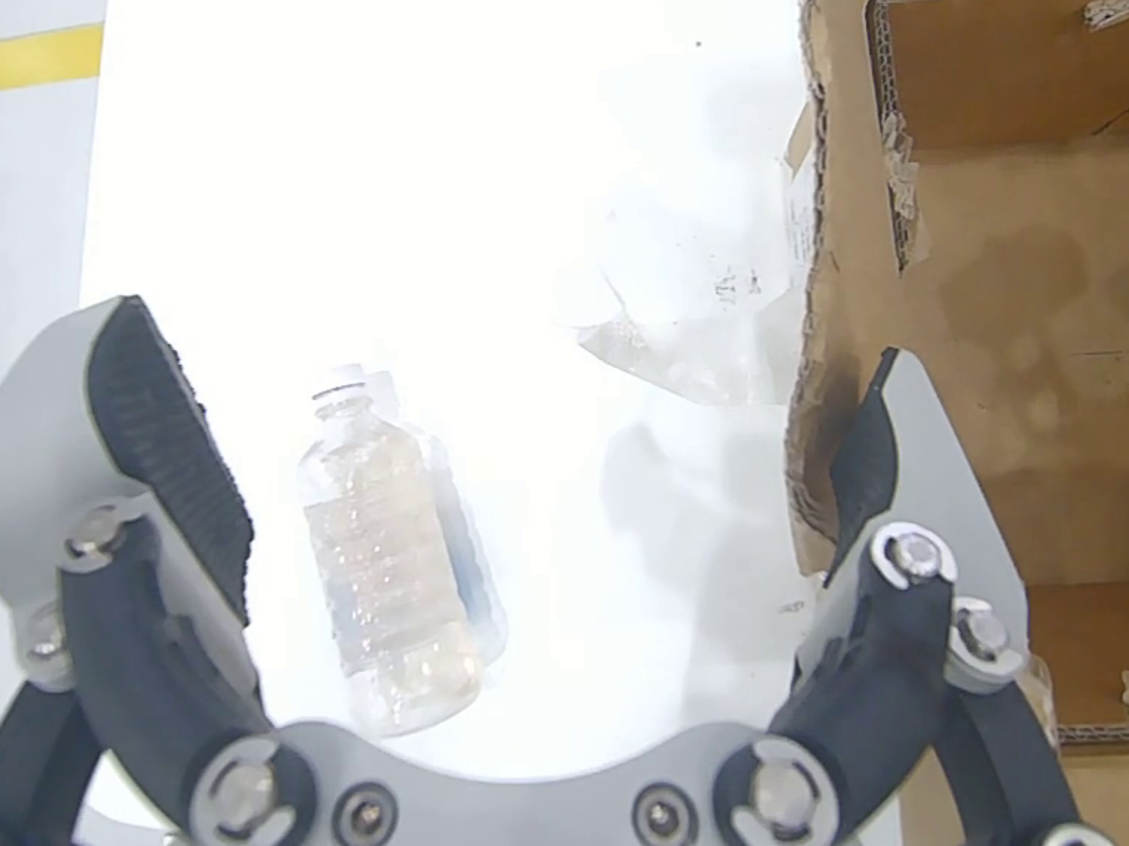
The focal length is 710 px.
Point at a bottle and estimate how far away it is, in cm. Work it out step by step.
Pixel: (408, 647)
Edges: (317, 565), (441, 531)
Size in pixels = √((441 − 317)² + (565 − 531)²) = 129 px
Actual size ≈ 6.5 cm
Distance = focal length × actual size ÷ size in pixels = 710 × 6.5 ÷ 129 = 35.8 cm
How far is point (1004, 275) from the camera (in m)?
0.351
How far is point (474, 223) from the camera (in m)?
0.409
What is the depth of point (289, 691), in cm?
39.3
